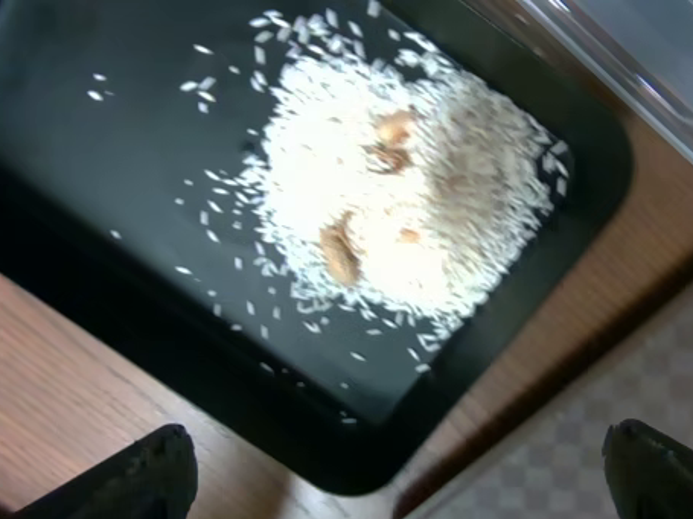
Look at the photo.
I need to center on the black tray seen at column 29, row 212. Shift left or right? Left.
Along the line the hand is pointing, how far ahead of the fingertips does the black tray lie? 15.4 centimetres.
